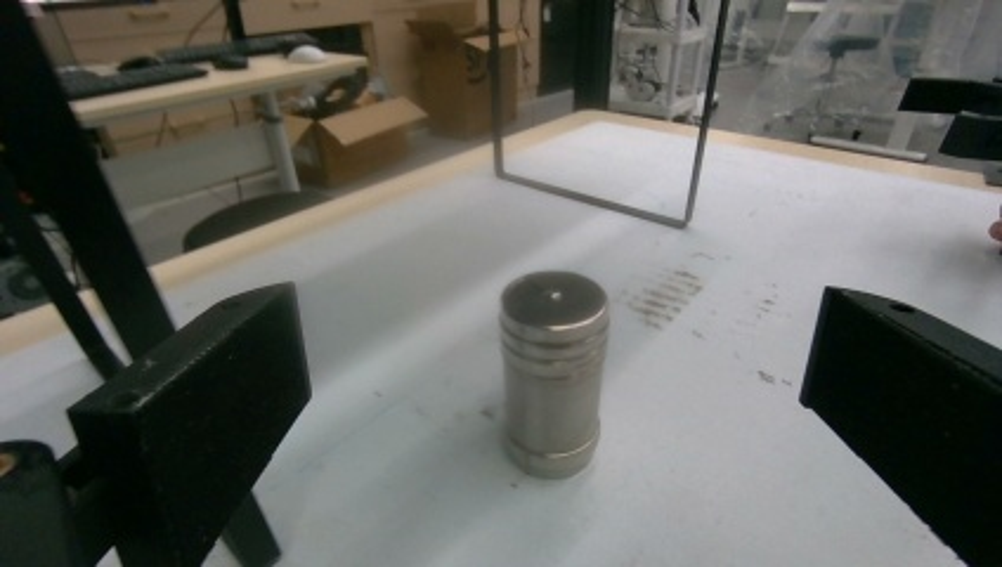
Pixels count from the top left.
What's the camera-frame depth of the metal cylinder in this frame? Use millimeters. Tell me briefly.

Roughly 182 millimetres from the viewpoint.

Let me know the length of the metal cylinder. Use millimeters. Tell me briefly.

Probably 86 millimetres.

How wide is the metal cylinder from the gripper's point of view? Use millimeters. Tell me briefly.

The metal cylinder: about 36 millimetres.

